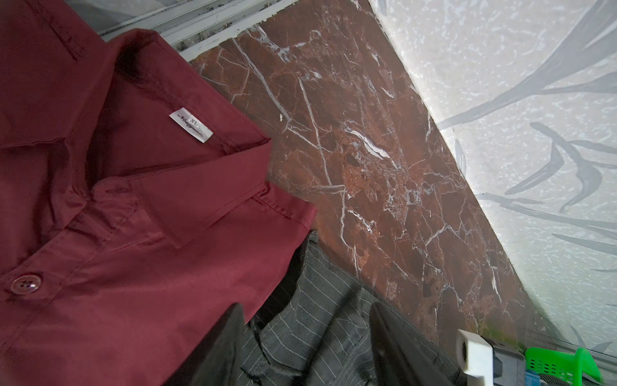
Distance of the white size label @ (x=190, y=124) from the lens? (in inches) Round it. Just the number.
8

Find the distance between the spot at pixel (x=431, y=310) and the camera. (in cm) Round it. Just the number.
38

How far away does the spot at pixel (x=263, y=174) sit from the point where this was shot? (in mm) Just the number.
222

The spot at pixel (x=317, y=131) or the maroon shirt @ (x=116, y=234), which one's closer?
maroon shirt @ (x=116, y=234)

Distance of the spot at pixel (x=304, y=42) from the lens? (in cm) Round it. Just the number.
30

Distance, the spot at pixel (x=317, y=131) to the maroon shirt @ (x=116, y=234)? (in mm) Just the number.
232

